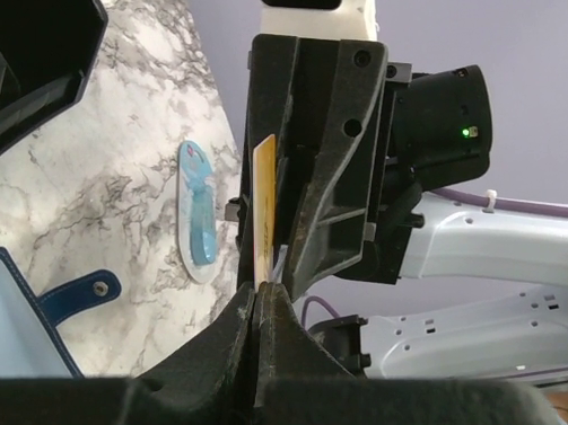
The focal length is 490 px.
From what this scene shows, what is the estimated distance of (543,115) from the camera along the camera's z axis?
0.647m

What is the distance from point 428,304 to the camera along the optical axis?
2.524 ft

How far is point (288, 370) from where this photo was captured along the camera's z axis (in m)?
0.080

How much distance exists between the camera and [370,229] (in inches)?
9.67

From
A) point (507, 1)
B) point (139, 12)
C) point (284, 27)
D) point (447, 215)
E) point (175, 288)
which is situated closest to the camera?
point (284, 27)

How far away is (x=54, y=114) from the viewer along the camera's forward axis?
30.6cm

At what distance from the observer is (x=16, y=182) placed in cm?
30.5

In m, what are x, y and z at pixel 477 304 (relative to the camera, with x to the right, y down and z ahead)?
(0.178, 0.085, 0.446)

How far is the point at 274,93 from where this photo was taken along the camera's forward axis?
21.5 cm

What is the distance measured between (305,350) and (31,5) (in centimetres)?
30.4

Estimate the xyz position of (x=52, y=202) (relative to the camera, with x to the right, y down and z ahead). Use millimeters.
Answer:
(-157, -7, 330)

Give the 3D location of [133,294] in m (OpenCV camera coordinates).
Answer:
(-0.120, 0.066, 0.389)

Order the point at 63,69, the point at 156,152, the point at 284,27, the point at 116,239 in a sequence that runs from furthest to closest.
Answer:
the point at 156,152 → the point at 116,239 → the point at 63,69 → the point at 284,27

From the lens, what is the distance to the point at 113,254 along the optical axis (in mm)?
378

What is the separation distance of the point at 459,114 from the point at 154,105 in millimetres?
321

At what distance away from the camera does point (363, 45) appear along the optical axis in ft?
0.711

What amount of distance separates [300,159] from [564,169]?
0.578 m

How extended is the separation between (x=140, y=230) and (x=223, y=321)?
1.097ft

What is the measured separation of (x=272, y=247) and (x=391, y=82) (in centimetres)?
10.3

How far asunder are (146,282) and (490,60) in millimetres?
515

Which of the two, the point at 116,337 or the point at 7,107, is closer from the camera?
the point at 7,107

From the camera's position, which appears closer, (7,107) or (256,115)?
(256,115)

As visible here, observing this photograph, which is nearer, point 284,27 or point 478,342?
point 284,27
